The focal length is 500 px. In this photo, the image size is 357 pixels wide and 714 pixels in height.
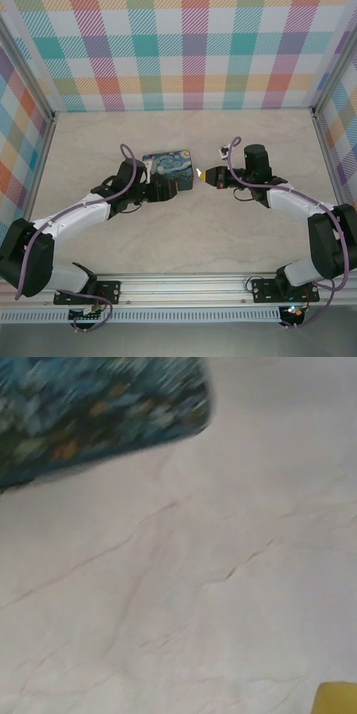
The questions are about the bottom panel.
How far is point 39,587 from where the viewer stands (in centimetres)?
20.5

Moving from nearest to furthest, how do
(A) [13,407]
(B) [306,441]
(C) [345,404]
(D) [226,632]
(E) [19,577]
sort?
(A) [13,407], (E) [19,577], (D) [226,632], (B) [306,441], (C) [345,404]

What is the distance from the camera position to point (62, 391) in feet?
0.45

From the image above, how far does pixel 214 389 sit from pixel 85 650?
0.17 meters

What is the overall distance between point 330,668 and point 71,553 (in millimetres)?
206

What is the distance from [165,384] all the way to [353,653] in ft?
0.88

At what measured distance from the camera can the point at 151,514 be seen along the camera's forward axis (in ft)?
0.83

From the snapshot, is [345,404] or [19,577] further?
[345,404]

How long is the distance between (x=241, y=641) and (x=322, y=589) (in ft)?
0.28

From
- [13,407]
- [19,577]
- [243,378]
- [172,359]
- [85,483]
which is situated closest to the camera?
[13,407]

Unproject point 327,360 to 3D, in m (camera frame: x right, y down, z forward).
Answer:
(0.109, -0.131, 0.392)

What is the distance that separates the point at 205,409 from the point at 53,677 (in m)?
0.12

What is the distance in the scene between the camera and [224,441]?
0.983 feet

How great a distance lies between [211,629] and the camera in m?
0.27

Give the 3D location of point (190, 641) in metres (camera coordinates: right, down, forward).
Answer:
(0.005, 0.054, 0.262)

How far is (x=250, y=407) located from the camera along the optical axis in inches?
12.60

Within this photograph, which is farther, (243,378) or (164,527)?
(243,378)

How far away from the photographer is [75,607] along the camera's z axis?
0.22 metres

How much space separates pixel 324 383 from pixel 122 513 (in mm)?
220

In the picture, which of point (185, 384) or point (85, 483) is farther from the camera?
point (85, 483)

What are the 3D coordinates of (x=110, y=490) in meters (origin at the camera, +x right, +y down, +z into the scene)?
(-0.033, -0.022, 0.237)

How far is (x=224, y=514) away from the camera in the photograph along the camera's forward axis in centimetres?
29.2

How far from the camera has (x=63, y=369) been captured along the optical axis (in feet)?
0.45
